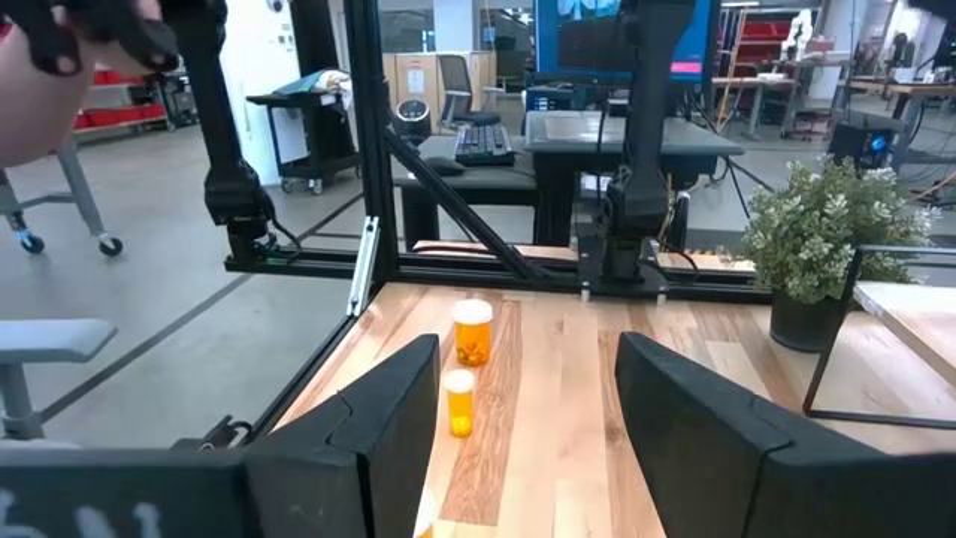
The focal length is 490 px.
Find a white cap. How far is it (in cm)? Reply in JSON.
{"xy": [472, 313], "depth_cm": 54.6}
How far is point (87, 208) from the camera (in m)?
2.880
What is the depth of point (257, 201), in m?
0.751
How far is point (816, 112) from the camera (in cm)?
466.5
